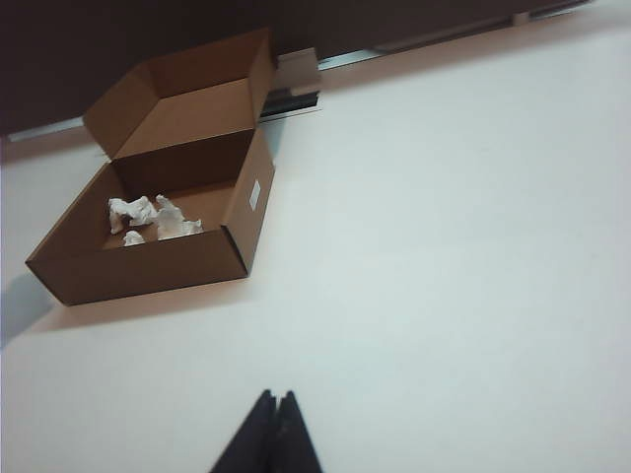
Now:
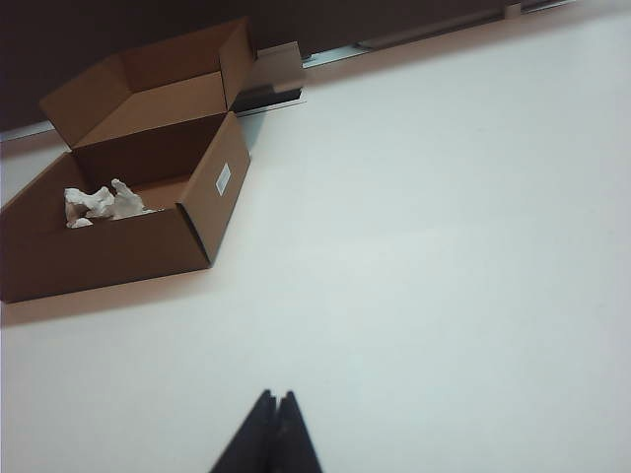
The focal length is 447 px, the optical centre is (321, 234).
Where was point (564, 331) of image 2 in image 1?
[550, 346]
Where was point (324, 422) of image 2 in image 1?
[354, 418]
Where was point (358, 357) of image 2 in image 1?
[380, 363]
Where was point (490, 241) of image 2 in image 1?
[492, 262]
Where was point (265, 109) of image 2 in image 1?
[284, 116]
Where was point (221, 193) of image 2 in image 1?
[253, 208]
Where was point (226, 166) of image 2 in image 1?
[256, 181]
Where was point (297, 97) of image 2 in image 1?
[314, 103]
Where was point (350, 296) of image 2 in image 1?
[371, 308]
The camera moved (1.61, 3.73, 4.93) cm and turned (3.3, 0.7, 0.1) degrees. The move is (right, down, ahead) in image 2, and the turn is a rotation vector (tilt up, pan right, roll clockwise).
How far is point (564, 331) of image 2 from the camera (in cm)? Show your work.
In image 1: (550, 346)
Lens distortion: small
With the camera's turn undone = (550, 346) rotated by (-3.3, -0.7, -0.1) degrees = (547, 373)
Disparity in y = 373 − 331 = 42 px
Pixels from centre = 373 − 234 = 139 px
Depth = (focal length × move down − pixels from centre × move ahead) / disparity = (447 × 3.73 − 139 × 4.93) / 42 = (1667.31 − 685.27) / 42 = 982.04 / 42 = 23.4 cm
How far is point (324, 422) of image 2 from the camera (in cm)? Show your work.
In image 1: (354, 418)
Lens distortion: small
With the camera's turn undone = (354, 418) rotated by (-3.3, -0.7, -0.1) degrees = (350, 449)
Disparity in y = 449 − 422 = 27 px
Pixels from centre = 449 − 234 = 215 px
Depth = (focal length × move down − pixels from centre × move ahead) / disparity = (447 × 3.73 − 215 × 4.93) / 27 = (1667.31 − 1059.95) / 27 = 607.36 / 27 = 22.5 cm
